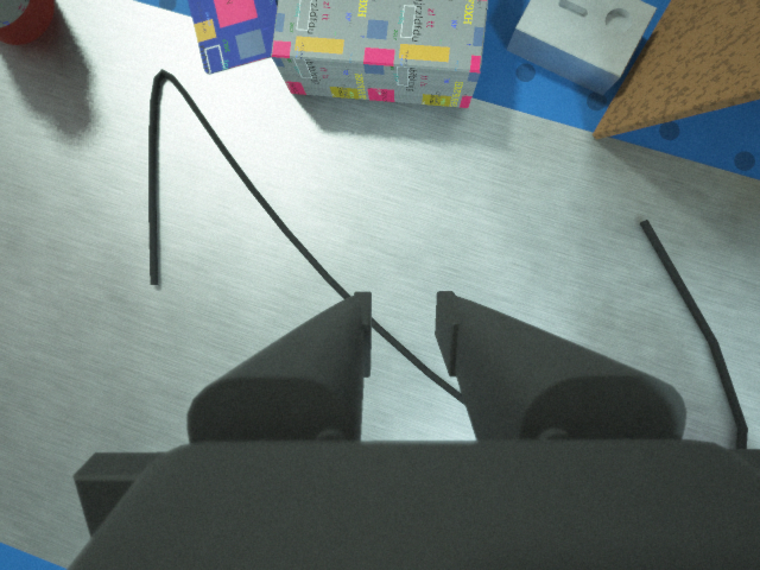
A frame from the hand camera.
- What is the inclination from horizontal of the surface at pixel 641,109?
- 67 deg
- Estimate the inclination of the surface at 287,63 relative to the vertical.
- 1 deg
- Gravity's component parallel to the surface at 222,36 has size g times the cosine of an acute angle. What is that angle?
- 90 deg
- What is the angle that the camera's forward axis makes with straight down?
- 4 deg
